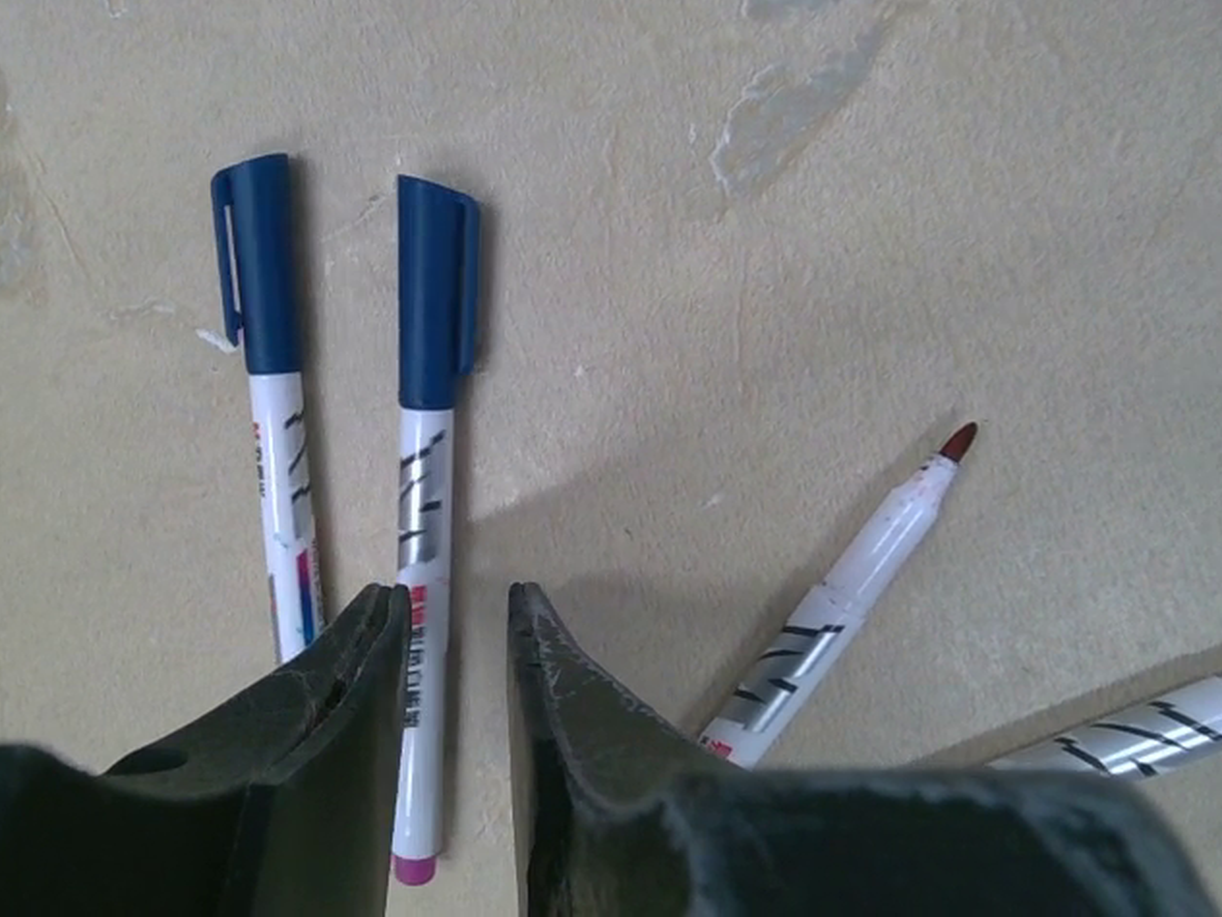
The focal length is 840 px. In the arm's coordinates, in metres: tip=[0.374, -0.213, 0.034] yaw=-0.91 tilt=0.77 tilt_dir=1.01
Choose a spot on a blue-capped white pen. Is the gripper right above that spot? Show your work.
Blue-capped white pen: pixel (430, 474)
Going straight down, the gripper lands at: (490, 572)
Offset right in the image ~ -0.010 m
Offset up in the image ~ 0.020 m
Image right, in the arm's axes = (cos(yaw), sin(yaw)) = (cos(-0.91), sin(-0.91)) = (0.614, -0.790)
Image up, in the arm's axes = (-sin(yaw), cos(yaw)) = (0.790, 0.614)
Move = offset right * image right + offset up * image up = -0.010 * (0.614, -0.790) + 0.020 * (0.790, 0.614) = (0.010, 0.020) m
New position = tip + move = (0.374, -0.213) + (0.010, 0.020) = (0.384, -0.193) m
Length of the move = sqrt(0.010**2 + 0.020**2) = 0.022 m
Lined up (within 0.02 m)? 0.022 >= 0.02, so no
